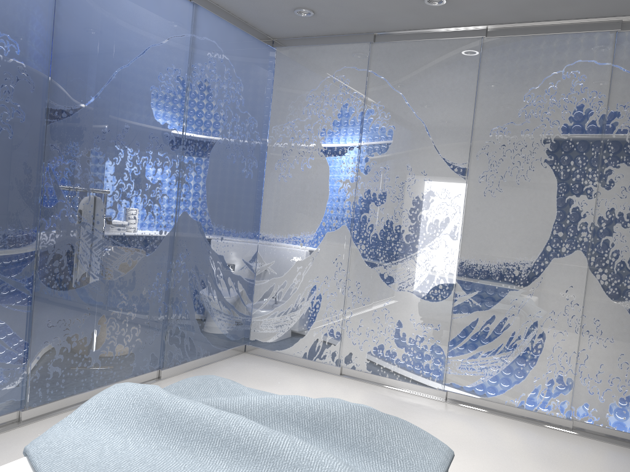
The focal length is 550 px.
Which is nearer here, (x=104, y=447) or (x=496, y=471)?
(x=104, y=447)

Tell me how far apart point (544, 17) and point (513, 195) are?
1.20m

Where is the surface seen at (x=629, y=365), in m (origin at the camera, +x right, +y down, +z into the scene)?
(2.04, 0.85, 3.55)

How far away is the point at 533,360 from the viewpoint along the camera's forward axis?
380 cm

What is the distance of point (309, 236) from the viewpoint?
455 cm

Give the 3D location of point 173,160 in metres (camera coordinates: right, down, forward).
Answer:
(-0.99, -0.53, 3.81)

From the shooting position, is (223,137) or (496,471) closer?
(496,471)

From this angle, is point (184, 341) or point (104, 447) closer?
point (104, 447)

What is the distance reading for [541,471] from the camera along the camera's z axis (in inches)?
119

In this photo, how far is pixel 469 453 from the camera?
3.17 metres

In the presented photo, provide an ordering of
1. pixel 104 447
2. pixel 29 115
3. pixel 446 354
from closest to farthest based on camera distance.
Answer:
pixel 104 447
pixel 29 115
pixel 446 354

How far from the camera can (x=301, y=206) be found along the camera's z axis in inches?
180

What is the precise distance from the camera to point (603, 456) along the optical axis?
3307mm

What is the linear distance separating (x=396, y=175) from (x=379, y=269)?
745 mm

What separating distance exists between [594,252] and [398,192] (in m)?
1.41

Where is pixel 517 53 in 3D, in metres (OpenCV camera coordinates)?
(1.42, -1.29, 3.84)

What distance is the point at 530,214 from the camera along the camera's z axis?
3.81 meters

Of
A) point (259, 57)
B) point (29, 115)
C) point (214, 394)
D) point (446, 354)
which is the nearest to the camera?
point (214, 394)

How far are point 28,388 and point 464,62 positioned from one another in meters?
3.54

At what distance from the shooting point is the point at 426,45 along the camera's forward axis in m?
4.12

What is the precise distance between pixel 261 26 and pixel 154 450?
11.5ft

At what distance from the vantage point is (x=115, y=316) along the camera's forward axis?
11.5 feet

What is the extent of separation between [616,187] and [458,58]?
1.42 m
